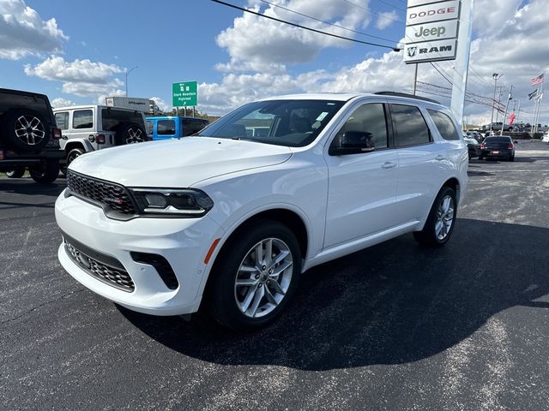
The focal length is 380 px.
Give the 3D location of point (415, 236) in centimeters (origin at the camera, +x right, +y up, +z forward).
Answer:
(188, -42, 504)

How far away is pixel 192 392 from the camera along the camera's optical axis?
221 centimetres

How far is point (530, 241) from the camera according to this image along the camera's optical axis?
554 cm

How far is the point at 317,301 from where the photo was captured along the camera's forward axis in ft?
11.1

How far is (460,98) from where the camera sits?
21.2 metres

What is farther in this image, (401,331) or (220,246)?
(401,331)

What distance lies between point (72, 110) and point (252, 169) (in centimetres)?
1022

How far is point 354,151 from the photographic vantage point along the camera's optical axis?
3270mm

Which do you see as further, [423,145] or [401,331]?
[423,145]

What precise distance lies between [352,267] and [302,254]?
1291 millimetres

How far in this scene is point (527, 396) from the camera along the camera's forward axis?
7.35ft

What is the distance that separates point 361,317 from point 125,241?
6.41ft

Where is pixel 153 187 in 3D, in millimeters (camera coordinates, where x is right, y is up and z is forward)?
(-748, 108, 2334)

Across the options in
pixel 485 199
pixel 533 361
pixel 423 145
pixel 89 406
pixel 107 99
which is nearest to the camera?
pixel 89 406

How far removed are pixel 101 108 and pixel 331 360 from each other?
405 inches

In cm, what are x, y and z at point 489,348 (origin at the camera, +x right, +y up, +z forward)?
(155, -104, 273)

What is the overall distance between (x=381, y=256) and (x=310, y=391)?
269cm

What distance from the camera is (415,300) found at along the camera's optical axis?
3.47 metres

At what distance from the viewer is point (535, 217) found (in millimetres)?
7168

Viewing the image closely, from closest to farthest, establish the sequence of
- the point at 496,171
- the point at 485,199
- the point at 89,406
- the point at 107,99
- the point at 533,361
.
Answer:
the point at 89,406, the point at 533,361, the point at 485,199, the point at 496,171, the point at 107,99

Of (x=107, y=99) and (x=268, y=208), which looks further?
(x=107, y=99)

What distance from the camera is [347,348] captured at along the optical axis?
2.68 meters

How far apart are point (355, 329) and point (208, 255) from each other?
4.46 ft
